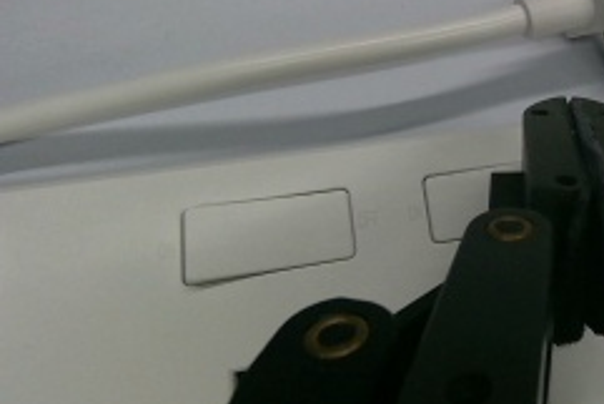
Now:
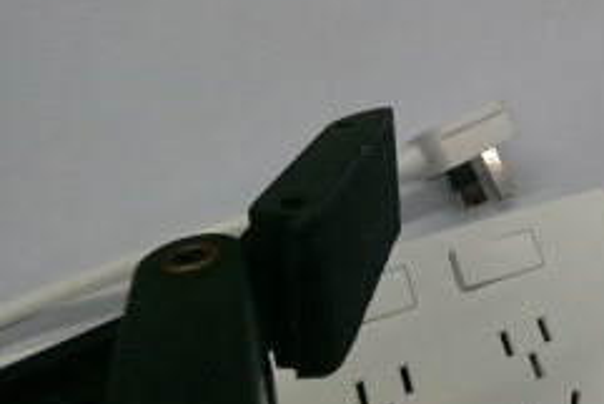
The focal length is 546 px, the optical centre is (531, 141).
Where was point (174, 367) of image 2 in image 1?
on the gripper
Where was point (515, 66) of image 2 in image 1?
out of view
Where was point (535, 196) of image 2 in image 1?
out of view
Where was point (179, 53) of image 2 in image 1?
out of view
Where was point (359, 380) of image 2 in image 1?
hidden
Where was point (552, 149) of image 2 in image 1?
out of view
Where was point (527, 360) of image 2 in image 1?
out of view
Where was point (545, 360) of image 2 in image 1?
out of view
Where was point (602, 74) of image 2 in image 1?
out of view
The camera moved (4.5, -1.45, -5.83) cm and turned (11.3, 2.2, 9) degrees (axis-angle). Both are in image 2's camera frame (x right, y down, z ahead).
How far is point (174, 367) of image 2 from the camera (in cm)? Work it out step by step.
In image 1: it moves with the camera, so can't triangulate
Depth ≈ 5.5 cm
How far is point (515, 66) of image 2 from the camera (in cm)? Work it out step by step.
In image 1: out of view, so can't triangulate
Depth ≈ 25.7 cm
